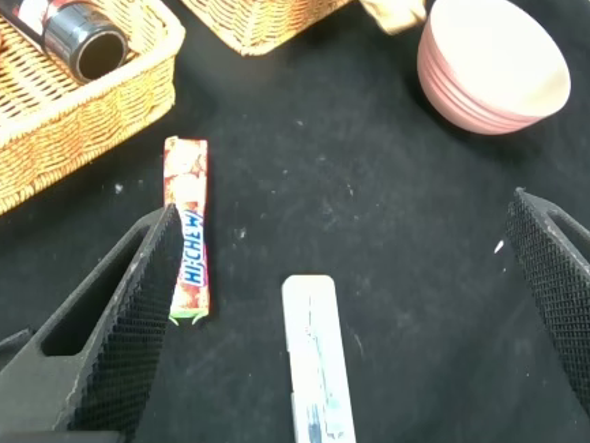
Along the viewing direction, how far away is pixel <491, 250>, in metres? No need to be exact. Depth: 0.38 m.
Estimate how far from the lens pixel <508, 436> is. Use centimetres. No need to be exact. Pixel <508, 436> sits about 31 cm away.
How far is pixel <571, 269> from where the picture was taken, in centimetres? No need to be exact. 9 cm from the camera.
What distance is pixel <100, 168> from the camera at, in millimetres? Roughly 309 mm from the viewpoint.
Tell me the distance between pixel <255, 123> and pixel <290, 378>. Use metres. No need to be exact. It's about 0.20 m.
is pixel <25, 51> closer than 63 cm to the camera Yep.
